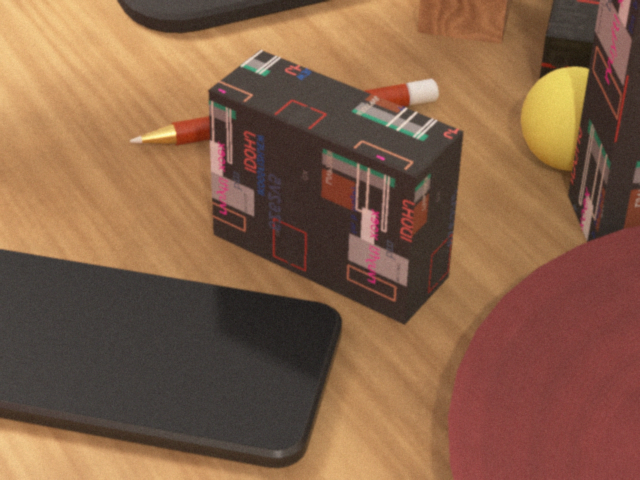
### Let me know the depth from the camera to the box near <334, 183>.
The estimated depth of the box near <334, 183> from the camera is 497 mm.

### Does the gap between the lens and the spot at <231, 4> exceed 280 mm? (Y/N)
Y

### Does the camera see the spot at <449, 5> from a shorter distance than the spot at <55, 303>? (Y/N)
N

